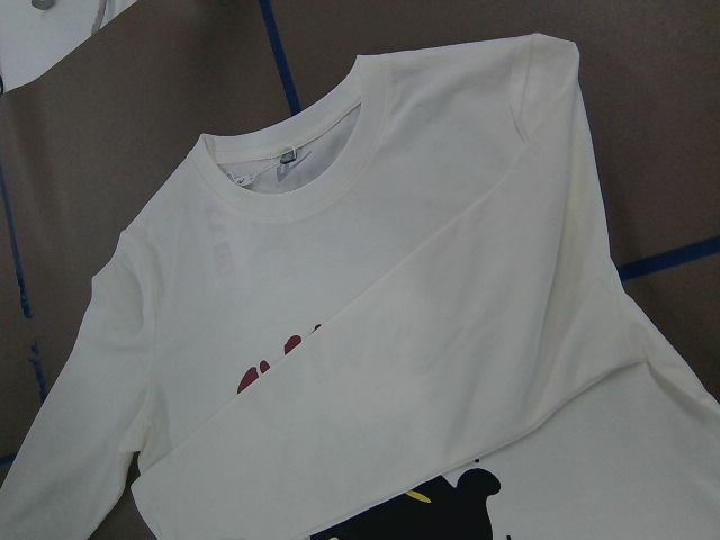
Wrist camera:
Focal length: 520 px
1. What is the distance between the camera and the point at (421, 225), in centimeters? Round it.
39
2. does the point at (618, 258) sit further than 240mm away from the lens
yes
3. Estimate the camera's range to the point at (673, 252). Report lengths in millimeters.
323
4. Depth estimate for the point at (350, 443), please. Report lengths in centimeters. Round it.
41
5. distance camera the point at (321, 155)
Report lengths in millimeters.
432
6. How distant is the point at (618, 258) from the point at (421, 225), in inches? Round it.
5
